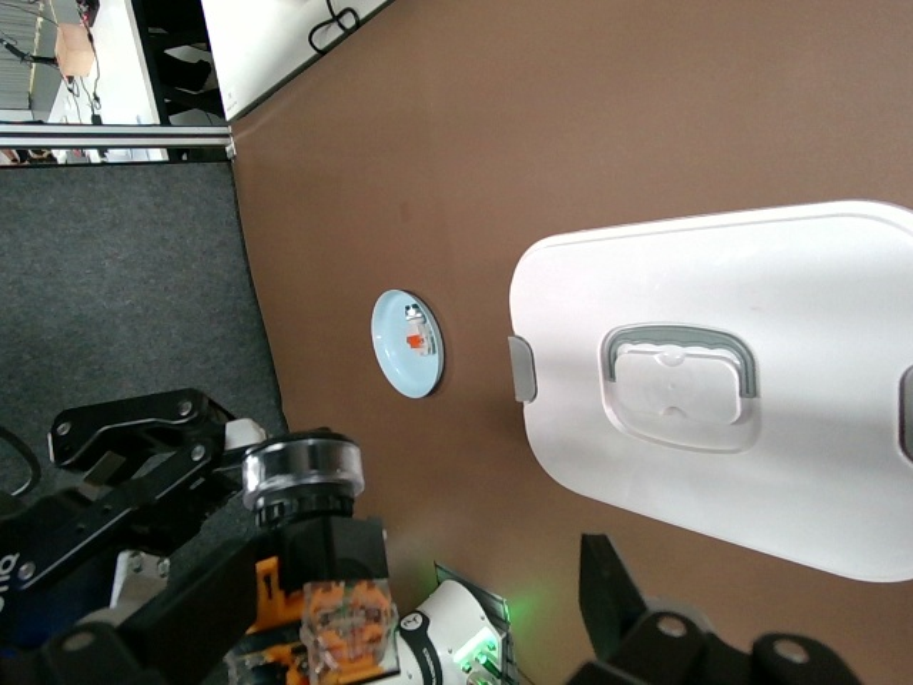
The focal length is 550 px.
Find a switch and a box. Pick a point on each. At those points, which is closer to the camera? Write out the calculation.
Switch: at (321, 564), depth ~ 16.7 cm
Box: at (828, 286), depth ~ 32.3 cm
Compare the depths: 16.7 < 32.3
Closer to the camera: switch
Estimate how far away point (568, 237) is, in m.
0.462
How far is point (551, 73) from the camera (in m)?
0.613
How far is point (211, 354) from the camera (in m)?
1.386
